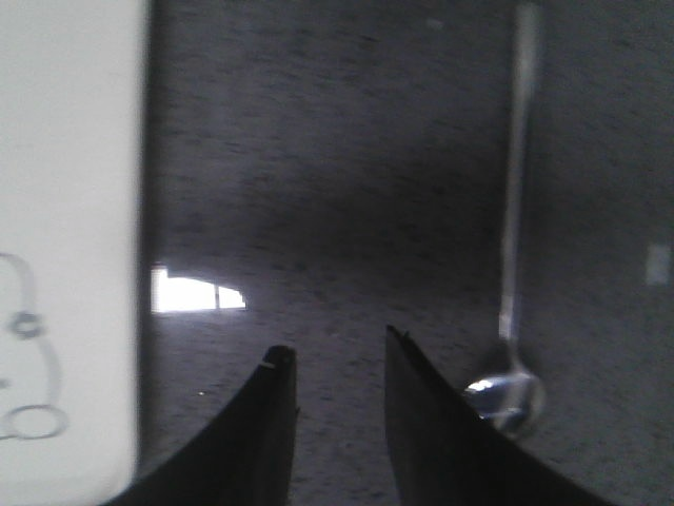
Question: How much distance lies between the spot at <324, 177> and the spot at <198, 378>, point to point? I need it in millimetres. No need to be exact.
Answer: Roughly 92 mm in a straight line.

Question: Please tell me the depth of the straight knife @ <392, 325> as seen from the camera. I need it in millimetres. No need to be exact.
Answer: I can't spot any straight knife.

Question: Find the spoon and give the pixel.
Answer: <506, 392>

